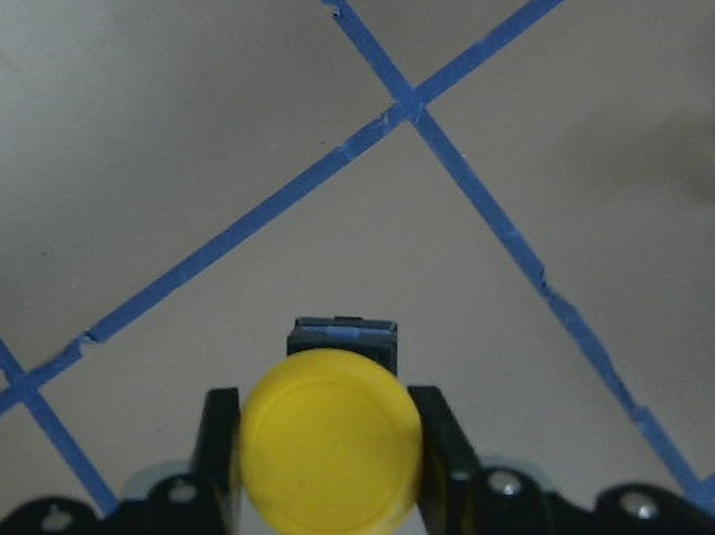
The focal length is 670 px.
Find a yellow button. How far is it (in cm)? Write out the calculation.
Position in the image: (329, 422)
Endpoints: (241, 442), (421, 442)
Apparent span = 421 - 241 = 180 px
Real span ≈ 3.7 cm
Distance = focal length · real span / apparent span = 670 · 3.7 / 180 = 13.8 cm
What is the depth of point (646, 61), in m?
0.329
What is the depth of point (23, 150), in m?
0.344
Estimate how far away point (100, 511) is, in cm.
34.4
